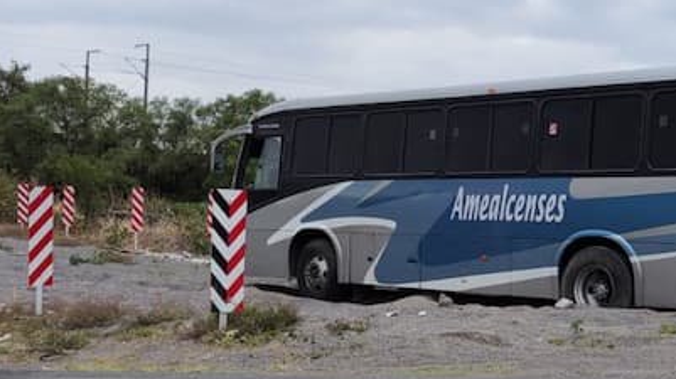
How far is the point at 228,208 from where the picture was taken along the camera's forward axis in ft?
49.9

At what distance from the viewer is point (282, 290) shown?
22117 mm

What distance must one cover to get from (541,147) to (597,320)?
151 inches

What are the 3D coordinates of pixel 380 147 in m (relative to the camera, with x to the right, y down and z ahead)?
(0.65, -0.64, 19.74)

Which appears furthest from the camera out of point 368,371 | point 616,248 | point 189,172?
point 189,172

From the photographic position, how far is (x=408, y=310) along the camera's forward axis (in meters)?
15.9

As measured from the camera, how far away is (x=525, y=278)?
17378 millimetres

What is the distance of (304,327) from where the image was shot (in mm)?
14363

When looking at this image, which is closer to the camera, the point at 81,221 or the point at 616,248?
the point at 616,248

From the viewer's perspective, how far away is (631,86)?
54.0ft

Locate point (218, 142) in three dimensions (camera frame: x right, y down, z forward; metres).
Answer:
(-1.98, -0.78, 21.97)

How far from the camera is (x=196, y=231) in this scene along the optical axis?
36531 mm

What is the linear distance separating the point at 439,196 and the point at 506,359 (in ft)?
23.2

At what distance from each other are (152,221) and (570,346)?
98.9ft

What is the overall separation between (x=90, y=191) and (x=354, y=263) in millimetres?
31617

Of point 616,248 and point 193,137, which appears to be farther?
point 193,137

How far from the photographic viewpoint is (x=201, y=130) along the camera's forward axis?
243ft

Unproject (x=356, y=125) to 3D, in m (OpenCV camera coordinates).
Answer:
(0.30, -0.99, 20.14)

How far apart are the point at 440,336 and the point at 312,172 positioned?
26.7 ft

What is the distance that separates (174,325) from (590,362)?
561 centimetres

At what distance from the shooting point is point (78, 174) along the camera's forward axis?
53165 mm

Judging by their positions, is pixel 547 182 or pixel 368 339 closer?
pixel 368 339

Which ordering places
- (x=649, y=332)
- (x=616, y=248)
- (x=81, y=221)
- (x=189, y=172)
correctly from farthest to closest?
(x=189, y=172) > (x=81, y=221) > (x=616, y=248) > (x=649, y=332)
